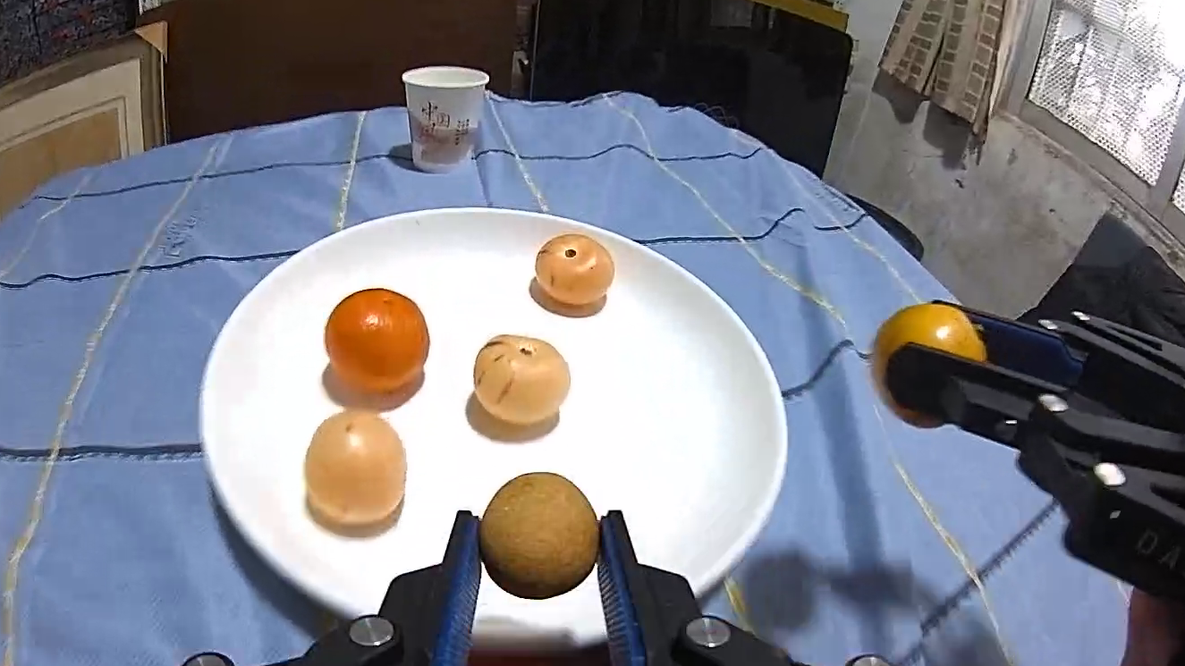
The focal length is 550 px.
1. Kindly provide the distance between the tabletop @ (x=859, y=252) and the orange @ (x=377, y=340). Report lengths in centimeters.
~42.4 cm
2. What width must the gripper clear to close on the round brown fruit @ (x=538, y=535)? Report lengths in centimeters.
~2.5 cm
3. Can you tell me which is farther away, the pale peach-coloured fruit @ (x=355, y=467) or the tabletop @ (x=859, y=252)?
The tabletop
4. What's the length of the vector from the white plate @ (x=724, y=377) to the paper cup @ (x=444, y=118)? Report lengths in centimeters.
~31.0 cm
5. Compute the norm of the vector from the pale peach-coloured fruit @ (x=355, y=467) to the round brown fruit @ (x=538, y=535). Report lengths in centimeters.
~9.4 cm
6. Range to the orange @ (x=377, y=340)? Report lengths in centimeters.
~22.0 cm
